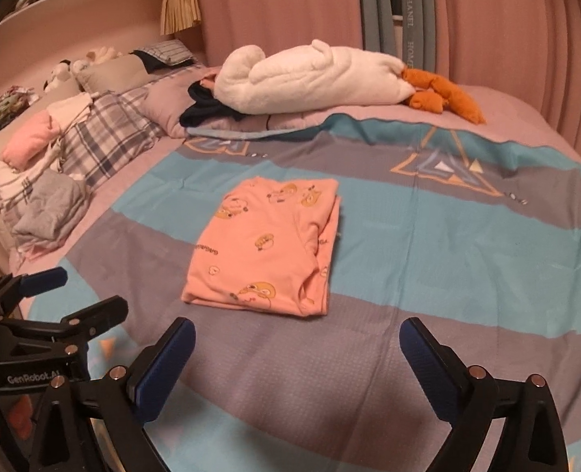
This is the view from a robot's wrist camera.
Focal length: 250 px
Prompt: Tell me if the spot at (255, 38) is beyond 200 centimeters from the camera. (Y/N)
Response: N

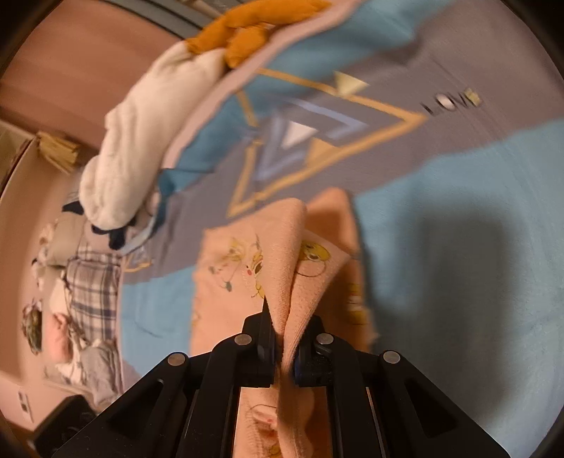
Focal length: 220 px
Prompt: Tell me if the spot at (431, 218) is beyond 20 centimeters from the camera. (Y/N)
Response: N

